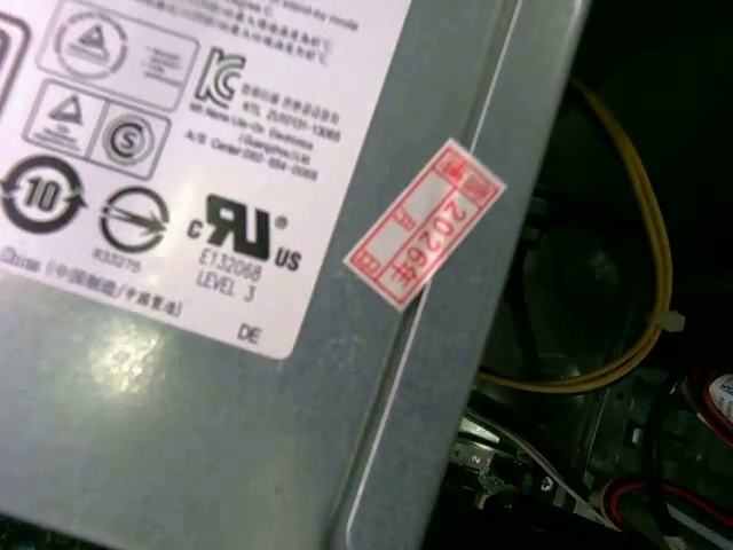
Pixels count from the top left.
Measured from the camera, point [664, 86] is four inches away.
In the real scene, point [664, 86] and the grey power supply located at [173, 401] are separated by five inches, point to point.
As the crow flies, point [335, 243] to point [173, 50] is one inch.
